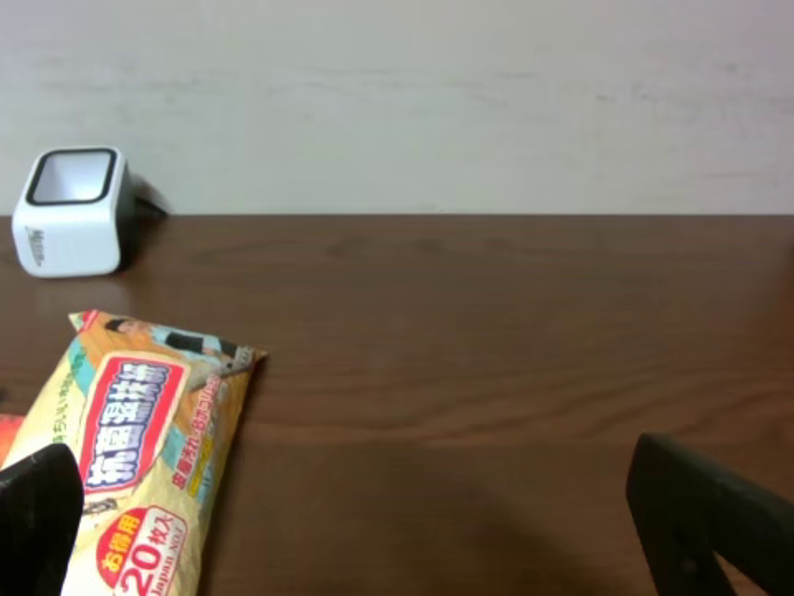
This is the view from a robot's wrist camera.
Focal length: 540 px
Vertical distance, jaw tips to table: 165 mm
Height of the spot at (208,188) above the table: 31 mm
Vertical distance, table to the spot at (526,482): 0 mm
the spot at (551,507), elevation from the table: 0 mm
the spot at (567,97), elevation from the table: 126 mm
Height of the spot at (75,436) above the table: 47 mm
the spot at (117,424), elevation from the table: 53 mm
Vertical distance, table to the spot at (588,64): 158 mm
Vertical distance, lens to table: 245 mm
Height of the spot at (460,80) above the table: 142 mm
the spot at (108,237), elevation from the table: 40 mm
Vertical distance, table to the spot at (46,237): 43 mm
